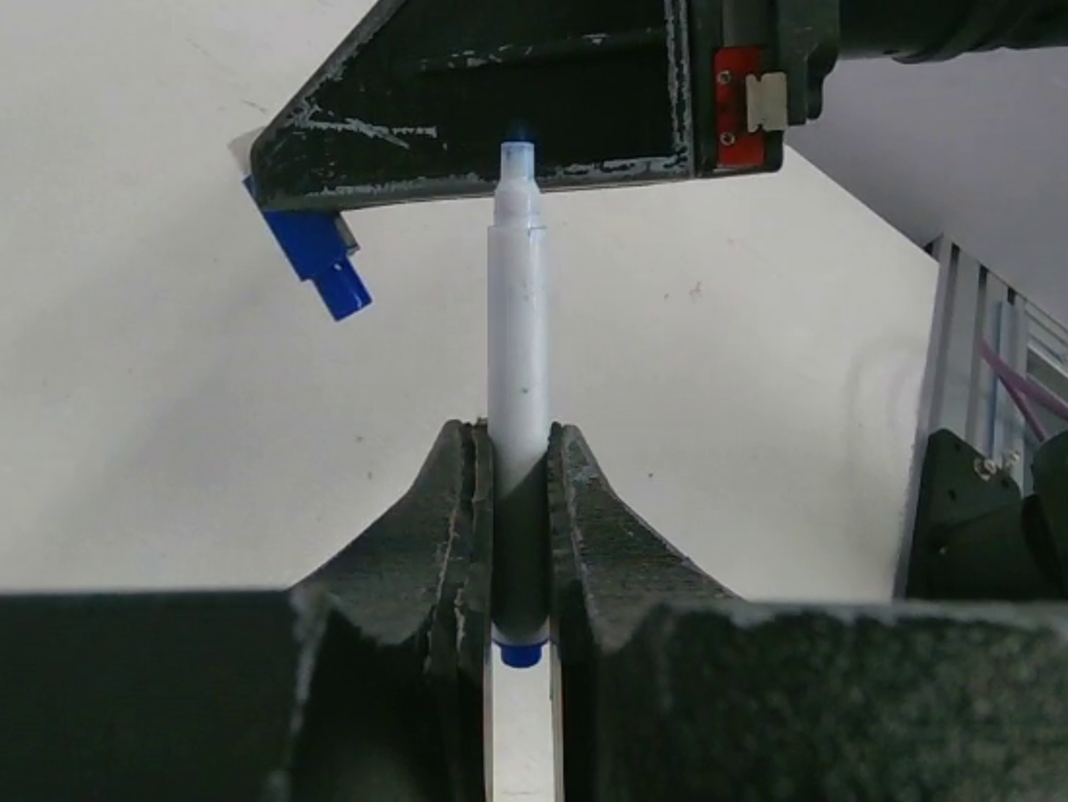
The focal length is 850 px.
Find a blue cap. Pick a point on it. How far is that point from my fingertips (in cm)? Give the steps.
Where the fingertips would meet: pixel (527, 447), depth: about 14.9 cm
Blue cap: pixel (315, 237), depth: about 16.7 cm
Ahead = object depth - fingertip depth = 16.7 - 14.9 = 1.8 cm
Right of the fingertips: about -4.2 cm
Down from the fingertips: about -3.9 cm
Distance = sqrt(ahead^2 + right^2 + down^2) = sqrt(1.8^2 + (-4.2)^2 + (-3.9)^2) = 6.0 cm
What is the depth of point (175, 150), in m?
0.385
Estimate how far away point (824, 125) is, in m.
0.650
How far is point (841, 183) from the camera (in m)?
0.674
